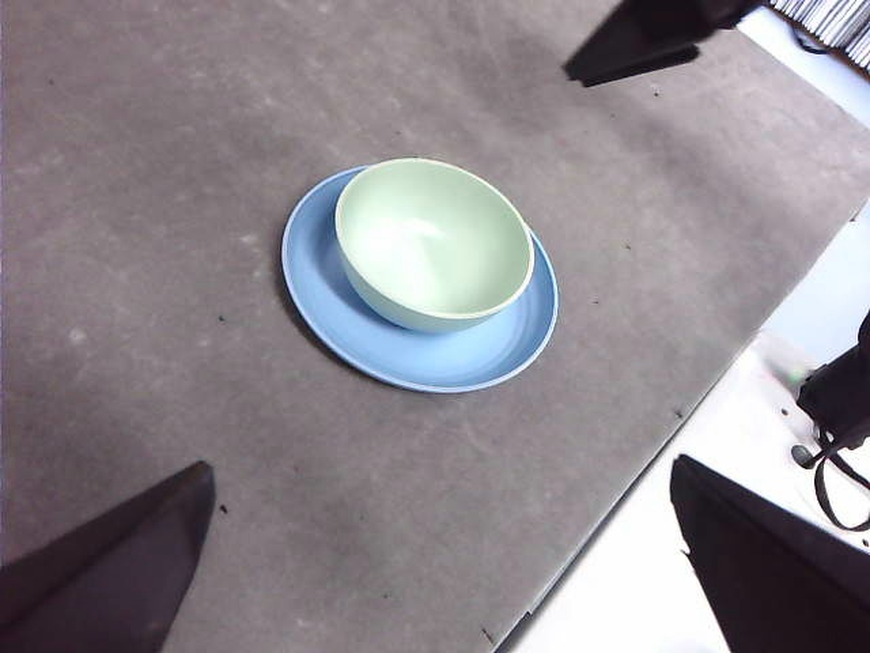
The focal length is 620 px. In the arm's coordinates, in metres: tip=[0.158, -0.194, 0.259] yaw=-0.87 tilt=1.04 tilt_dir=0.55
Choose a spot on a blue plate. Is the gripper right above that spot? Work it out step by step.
Blue plate: pixel (479, 357)
Where the gripper would land: below the image
Offset right in the image ≈ 0.081 m
Offset up in the image ≈ 0.196 m
Image right, in the arm's axes = (cos(yaw), sin(yaw)) = (cos(-0.87), sin(-0.87)) = (0.645, -0.764)
Image up, in the arm's axes = (-sin(yaw), cos(yaw)) = (0.764, 0.645)
Move = offset right × image right + offset up × image up = 0.081 × (0.645, -0.764) + 0.196 × (0.764, 0.645) = (0.202, 0.065) m
Goal = tip + move = (0.158, -0.194) + (0.202, 0.065) = (0.360, -0.129) m
Length of the move = √(0.202² + 0.065²) = 0.212 m
Lined up (within 0.02 m)? 0.212 ≥ 0.02, so no
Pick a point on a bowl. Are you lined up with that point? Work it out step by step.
Bowl: pixel (437, 245)
Where the gripper would land: below the image
Offset right in the image ≈ 0.047 m
Offset up in the image ≈ 0.286 m
Image right, in the arm's axes = (cos(yaw), sin(yaw)) = (cos(-0.87), sin(-0.87)) = (0.645, -0.764)
Image up, in the arm's axes = (-sin(yaw), cos(yaw)) = (0.764, 0.645)
Move = offset right × image right + offset up × image up = 0.047 × (0.645, -0.764) + 0.286 × (0.764, 0.645) = (0.249, 0.149) m
Goal = tip + move = (0.158, -0.194) + (0.249, 0.149) = (0.407, -0.045) m
Length of the move = √(0.249² + 0.149²) = 0.290 m
Lined up (within 0.02 m)? 0.290 ≥ 0.02, so no
